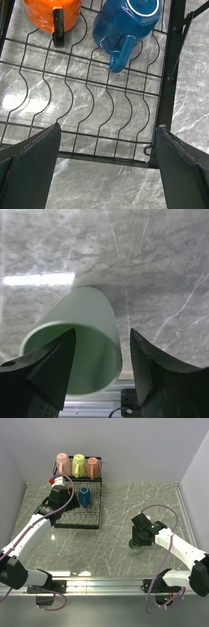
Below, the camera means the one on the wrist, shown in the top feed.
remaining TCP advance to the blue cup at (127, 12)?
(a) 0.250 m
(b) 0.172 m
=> b
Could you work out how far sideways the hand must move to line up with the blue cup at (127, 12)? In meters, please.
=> right: 0.018 m
